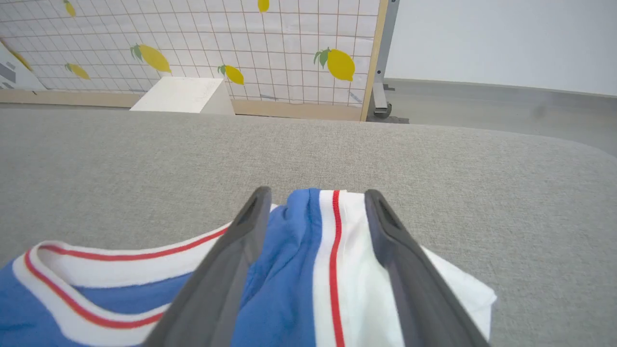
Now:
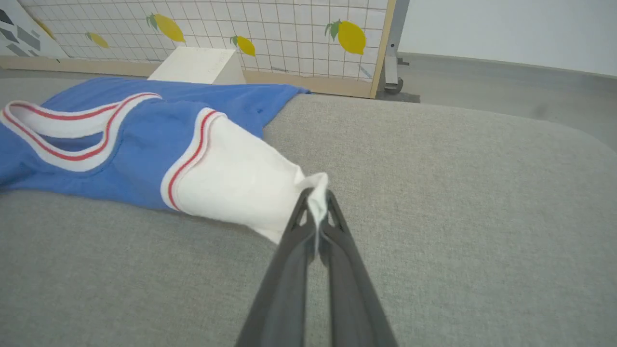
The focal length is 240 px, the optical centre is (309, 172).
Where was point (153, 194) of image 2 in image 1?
moved
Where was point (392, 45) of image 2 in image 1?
[379, 72]
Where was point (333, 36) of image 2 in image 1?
[323, 64]
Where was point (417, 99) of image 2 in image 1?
[408, 122]
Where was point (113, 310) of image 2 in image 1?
out of view
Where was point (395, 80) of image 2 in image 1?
[384, 104]
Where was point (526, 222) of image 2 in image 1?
[573, 249]
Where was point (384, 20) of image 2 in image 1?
[372, 48]
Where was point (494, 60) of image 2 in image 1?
[475, 83]
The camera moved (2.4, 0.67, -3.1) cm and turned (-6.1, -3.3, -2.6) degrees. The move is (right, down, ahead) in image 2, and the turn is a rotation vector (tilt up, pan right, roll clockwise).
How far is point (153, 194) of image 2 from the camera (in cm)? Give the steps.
Same point in image 1: it moved, so can't triangulate
Depth by eye ~ 17.3 cm
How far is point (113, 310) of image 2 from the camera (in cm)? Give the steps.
Same point in image 1: out of view, so can't triangulate
Depth by eye ~ 16.6 cm
